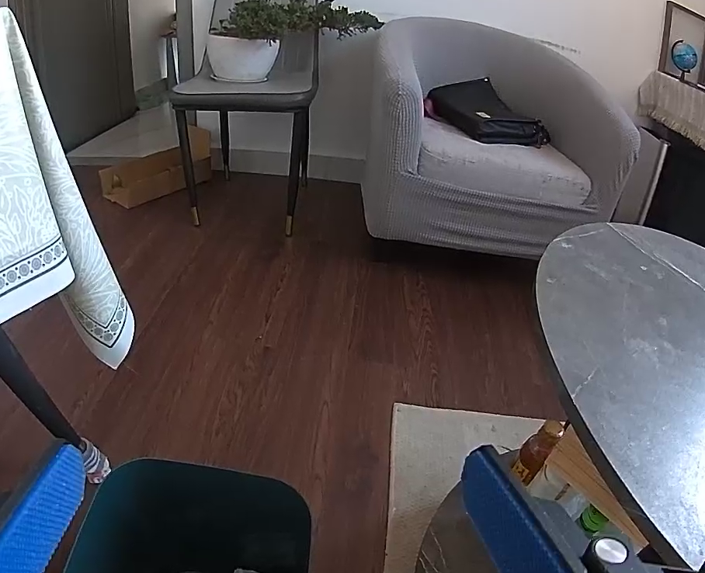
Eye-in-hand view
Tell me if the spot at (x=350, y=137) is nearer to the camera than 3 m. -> Yes
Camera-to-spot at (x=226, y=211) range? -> Approx. 1.537 m
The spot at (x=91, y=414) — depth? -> Approx. 0.795 m
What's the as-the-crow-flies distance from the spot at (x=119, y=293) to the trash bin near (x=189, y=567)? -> Approx. 0.404 m
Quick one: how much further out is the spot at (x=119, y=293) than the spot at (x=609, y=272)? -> Approx. 0.120 m
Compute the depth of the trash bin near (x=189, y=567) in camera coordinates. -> Approx. 0.566 m
